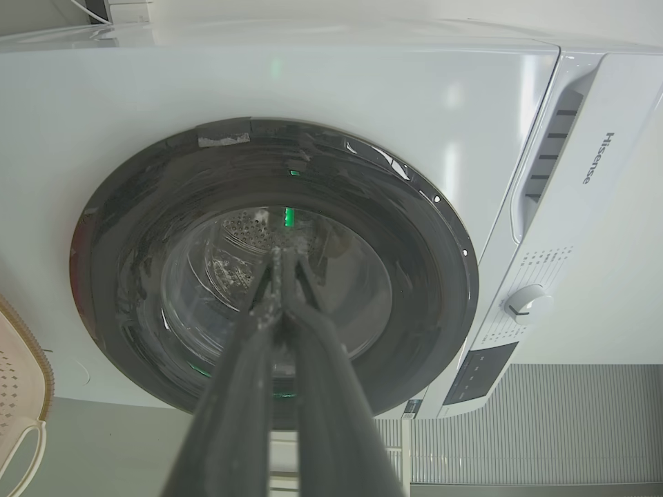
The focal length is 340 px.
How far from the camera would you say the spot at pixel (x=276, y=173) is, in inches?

Estimated at 12.7 inches.

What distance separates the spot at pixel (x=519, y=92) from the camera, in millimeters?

319 millimeters from the camera.

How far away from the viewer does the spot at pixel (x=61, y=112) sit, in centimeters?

Depth: 30.1 centimeters.

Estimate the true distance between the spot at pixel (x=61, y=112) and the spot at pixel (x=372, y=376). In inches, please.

The distance is about 19.7 inches.

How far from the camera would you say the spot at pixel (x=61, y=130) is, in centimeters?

About 31.1 centimeters.

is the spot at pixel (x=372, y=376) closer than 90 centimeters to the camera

yes

